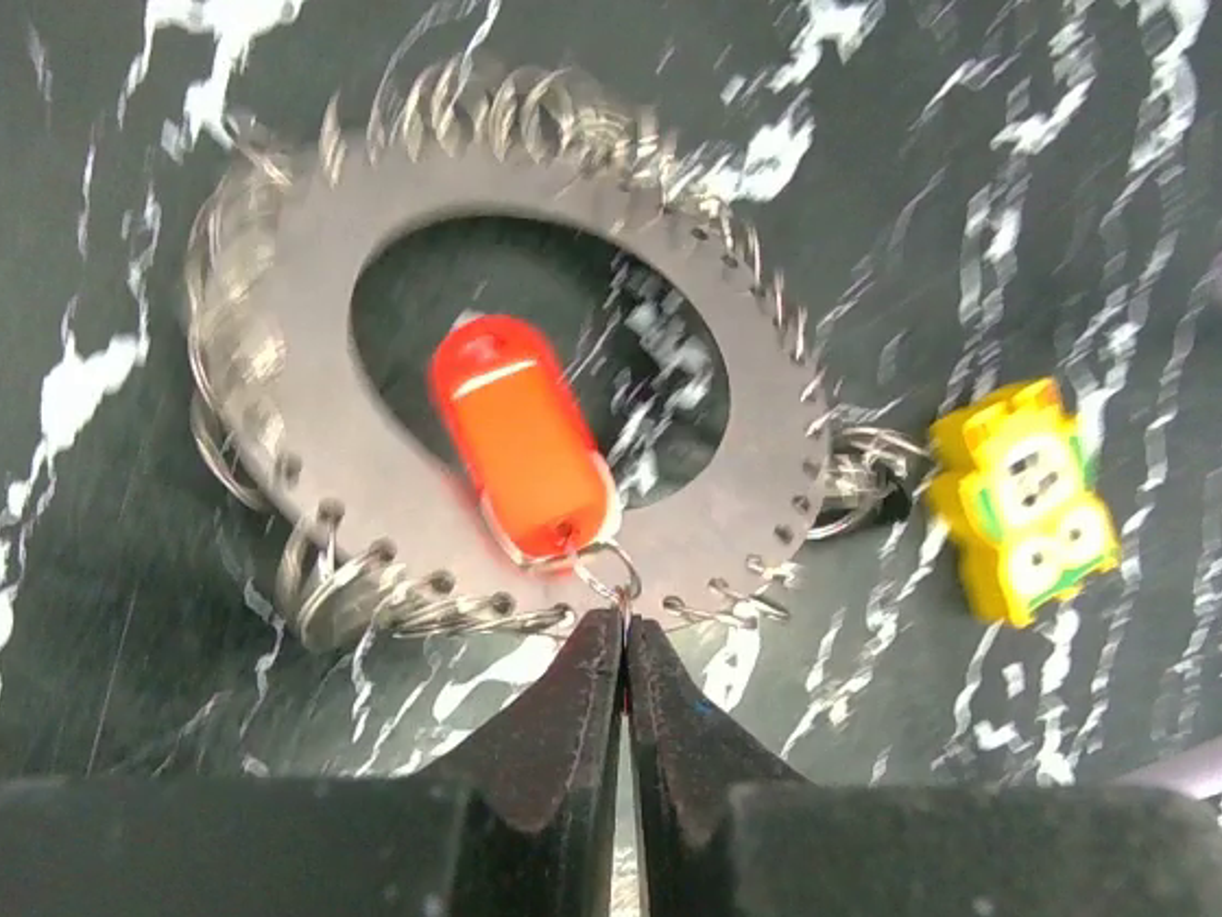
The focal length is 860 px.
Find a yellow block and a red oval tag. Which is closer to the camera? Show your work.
Yellow block: pixel (1022, 498), depth ≈ 27.0 cm
Red oval tag: pixel (520, 433), depth ≈ 17.9 cm
Compare the depths: 17.9 < 27.0
Answer: red oval tag
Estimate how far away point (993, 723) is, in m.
0.29
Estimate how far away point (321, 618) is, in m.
0.17
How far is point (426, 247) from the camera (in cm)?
21.8
